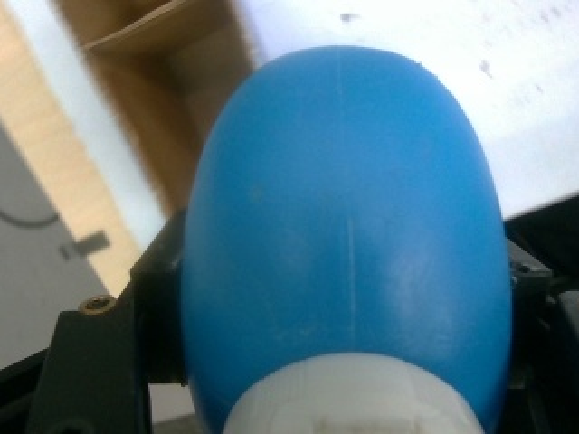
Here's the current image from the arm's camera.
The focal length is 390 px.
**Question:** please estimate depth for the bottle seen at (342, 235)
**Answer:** about 6.3 centimeters

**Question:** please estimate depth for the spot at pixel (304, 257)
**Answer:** about 6.2 centimeters

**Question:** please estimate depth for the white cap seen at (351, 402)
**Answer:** about 5.2 centimeters

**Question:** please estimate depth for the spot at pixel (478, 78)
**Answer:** about 39.0 centimeters

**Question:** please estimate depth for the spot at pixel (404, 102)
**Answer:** about 7.2 centimeters

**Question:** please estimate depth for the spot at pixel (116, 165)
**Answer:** about 43.4 centimeters

